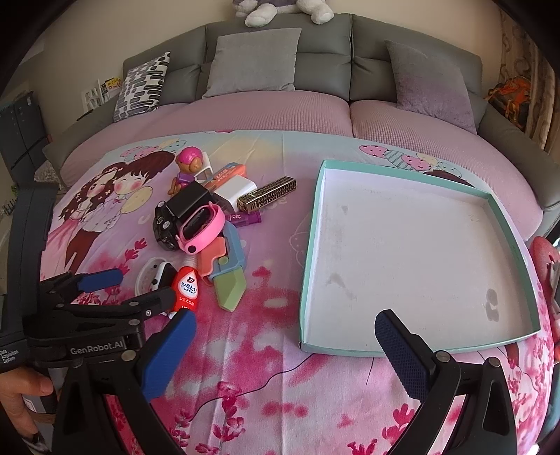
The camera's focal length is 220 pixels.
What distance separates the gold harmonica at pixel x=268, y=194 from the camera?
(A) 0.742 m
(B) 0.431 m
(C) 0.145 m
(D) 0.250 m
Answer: (D) 0.250 m
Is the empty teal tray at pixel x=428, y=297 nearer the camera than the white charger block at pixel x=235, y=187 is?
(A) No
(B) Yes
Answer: (B) Yes
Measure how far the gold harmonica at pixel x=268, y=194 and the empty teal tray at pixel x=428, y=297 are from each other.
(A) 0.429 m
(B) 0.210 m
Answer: (B) 0.210 m
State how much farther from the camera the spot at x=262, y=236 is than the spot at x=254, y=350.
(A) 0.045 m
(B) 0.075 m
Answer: (B) 0.075 m
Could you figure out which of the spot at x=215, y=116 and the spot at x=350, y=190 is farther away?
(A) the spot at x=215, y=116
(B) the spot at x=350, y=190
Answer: (A) the spot at x=215, y=116
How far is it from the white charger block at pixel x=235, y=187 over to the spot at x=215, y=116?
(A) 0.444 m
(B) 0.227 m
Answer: (A) 0.444 m
